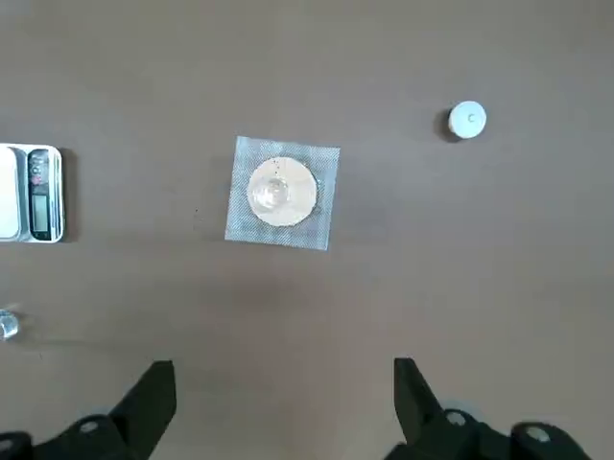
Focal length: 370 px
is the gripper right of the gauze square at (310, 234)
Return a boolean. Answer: False
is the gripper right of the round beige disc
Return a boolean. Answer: True
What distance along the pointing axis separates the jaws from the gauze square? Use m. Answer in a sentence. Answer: The remaining forward travel before the fingers are even with the gauze square is 0.305 metres.
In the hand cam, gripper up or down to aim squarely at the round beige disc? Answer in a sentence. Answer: In image space, the end effector points at the round beige disc after moving up.
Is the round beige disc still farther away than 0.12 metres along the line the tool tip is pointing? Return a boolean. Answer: True
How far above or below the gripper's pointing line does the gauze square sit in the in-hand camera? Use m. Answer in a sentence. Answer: In the tool frame, the up-or-down offset from the tool line to the gauze square is 0.016 metres up.
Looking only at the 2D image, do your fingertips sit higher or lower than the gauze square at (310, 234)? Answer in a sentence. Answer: The fingertips are lower in the 2D image.
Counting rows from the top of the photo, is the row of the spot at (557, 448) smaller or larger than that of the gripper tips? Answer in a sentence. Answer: The row number is larger for the spot at (557, 448).
